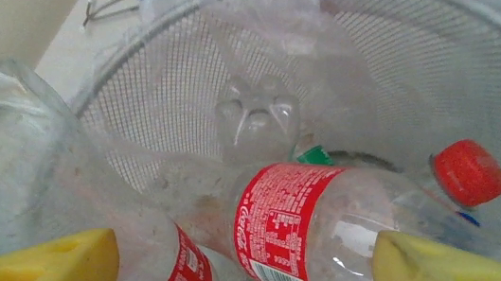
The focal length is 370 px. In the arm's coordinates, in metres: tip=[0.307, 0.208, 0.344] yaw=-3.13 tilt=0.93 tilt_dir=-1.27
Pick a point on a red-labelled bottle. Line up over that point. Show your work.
Red-labelled bottle: at (313, 242)
Where the gripper would land: (295, 257)
Gap right in the image ≈ 0.008 m
Gap up in the image ≈ 0.005 m
Image right, in the arm's axes = (cos(yaw), sin(yaw)) = (cos(-3.13), sin(-3.13)) = (-1.000, -0.012)
Image up, in the arm's axes = (-sin(yaw), cos(yaw)) = (0.012, -1.000)
Move = gap right × image right + gap up × image up = 0.008 × (-1.000, -0.012) + 0.005 × (0.012, -1.000) = (-0.008, -0.005) m
Goal = tip + move = (0.307, 0.208) + (-0.008, -0.005) = (0.299, 0.203) m
Length of the move = √((-0.008)² + (-0.005)²) = 0.009 m
Lined up before moving (within 0.02 m)? 0.009 < 0.02, so yes
